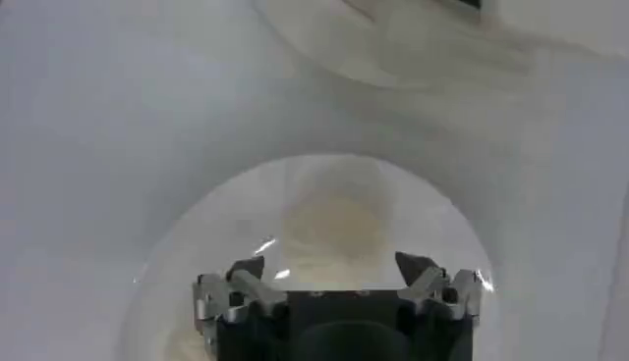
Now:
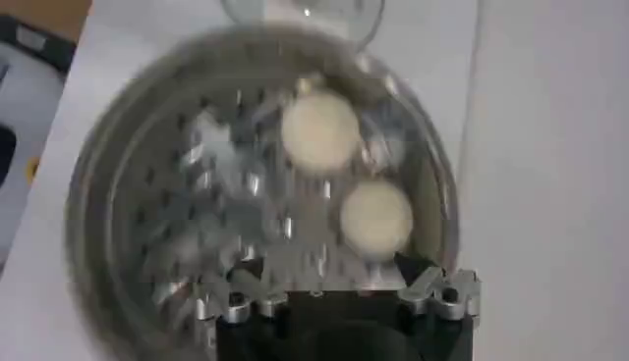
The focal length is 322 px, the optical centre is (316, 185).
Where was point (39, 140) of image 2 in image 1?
out of view
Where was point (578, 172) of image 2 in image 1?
out of view
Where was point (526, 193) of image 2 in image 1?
out of view
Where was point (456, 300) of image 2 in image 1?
on the gripper
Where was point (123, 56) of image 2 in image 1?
out of view
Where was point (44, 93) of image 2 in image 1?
out of view
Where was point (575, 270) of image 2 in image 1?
out of view
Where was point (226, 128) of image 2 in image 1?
out of view
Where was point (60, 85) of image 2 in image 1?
out of view
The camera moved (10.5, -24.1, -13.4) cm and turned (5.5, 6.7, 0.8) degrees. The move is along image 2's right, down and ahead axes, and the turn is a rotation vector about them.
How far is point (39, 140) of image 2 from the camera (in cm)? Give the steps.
Match in image 1: out of view, so can't triangulate
Depth ≈ 78.9 cm
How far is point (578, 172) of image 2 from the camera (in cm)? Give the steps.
Match in image 1: out of view, so can't triangulate
Depth ≈ 64.2 cm
